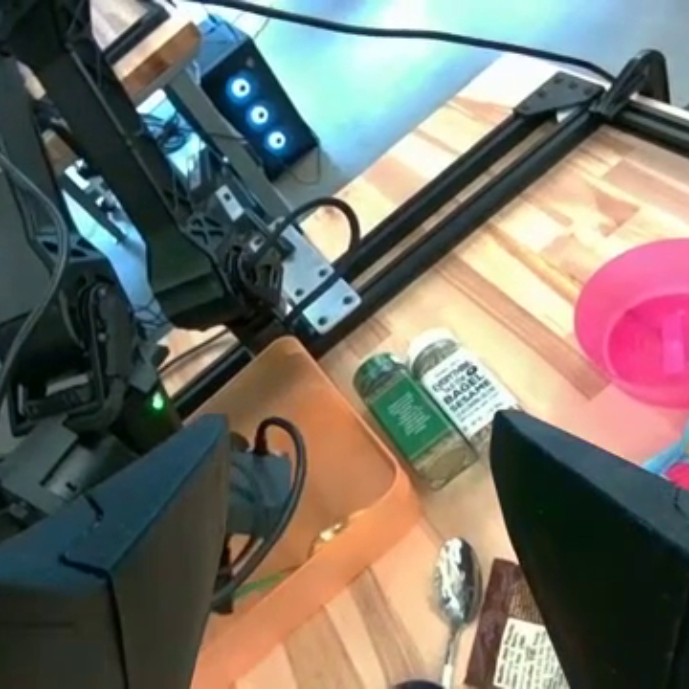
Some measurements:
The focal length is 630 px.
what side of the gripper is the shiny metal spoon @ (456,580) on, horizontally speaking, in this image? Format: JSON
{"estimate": "right"}
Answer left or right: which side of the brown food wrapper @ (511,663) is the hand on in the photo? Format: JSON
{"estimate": "left"}
